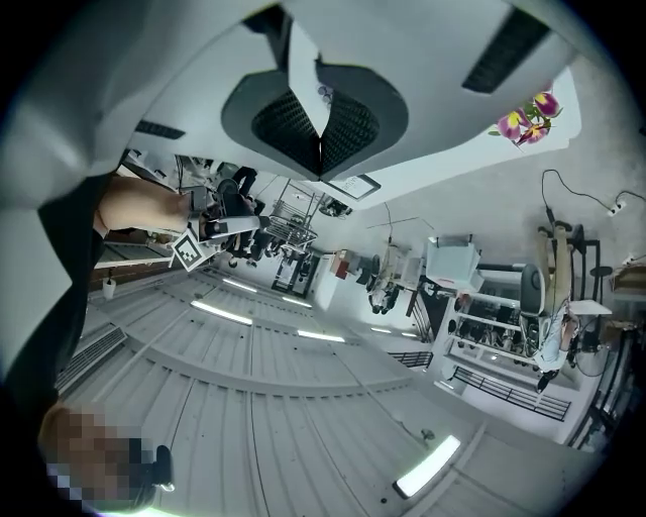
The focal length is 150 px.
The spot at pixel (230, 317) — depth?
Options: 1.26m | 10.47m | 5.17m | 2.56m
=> 2.56m
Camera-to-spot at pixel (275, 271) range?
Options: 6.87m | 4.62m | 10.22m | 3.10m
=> 4.62m
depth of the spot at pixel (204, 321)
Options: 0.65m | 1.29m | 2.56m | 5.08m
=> 2.56m
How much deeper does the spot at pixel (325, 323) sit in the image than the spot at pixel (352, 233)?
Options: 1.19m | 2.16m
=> 1.19m
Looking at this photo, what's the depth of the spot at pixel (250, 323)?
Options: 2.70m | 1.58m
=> 2.70m
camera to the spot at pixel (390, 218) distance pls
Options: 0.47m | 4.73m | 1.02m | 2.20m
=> 2.20m
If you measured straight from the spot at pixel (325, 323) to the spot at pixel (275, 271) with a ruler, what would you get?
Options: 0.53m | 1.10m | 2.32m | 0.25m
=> 2.32m
